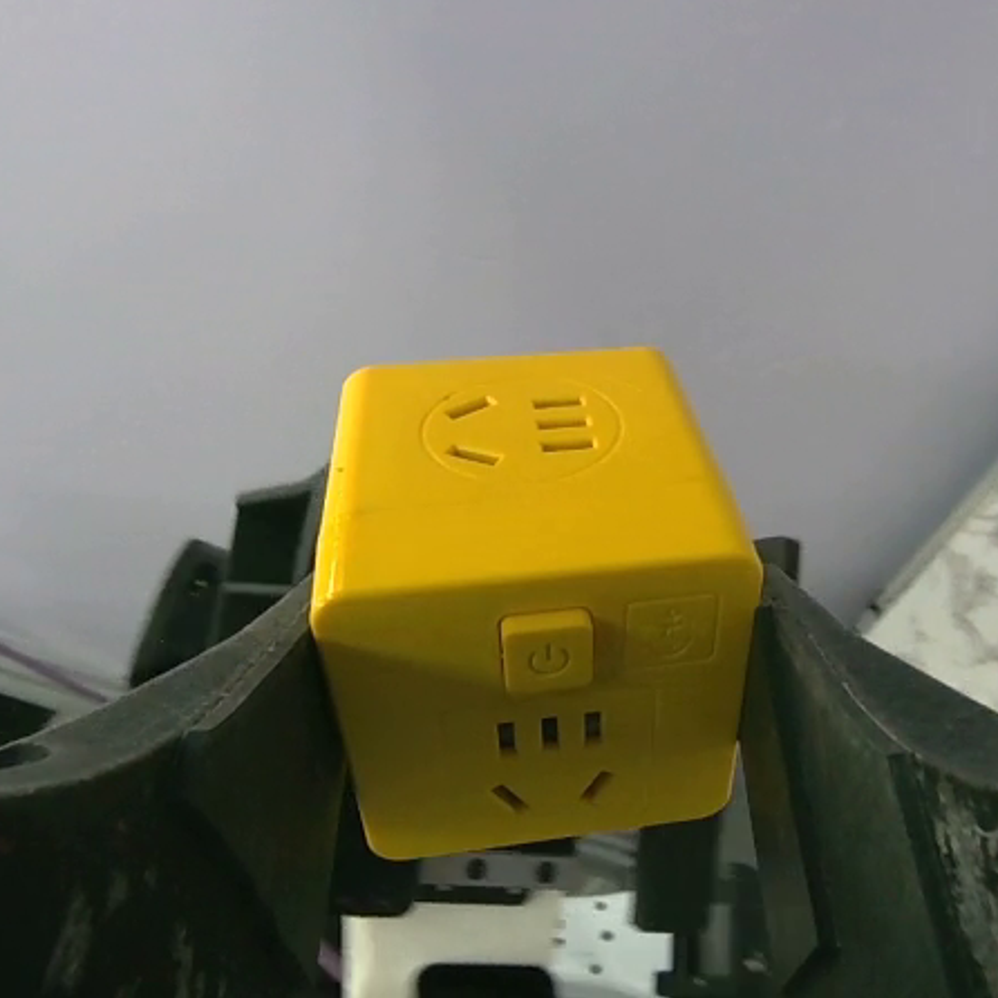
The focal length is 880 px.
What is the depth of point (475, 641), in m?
0.120
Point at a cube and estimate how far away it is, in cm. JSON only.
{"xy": [529, 600], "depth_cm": 11.7}
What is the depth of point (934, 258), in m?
0.608
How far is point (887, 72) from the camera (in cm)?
54.8
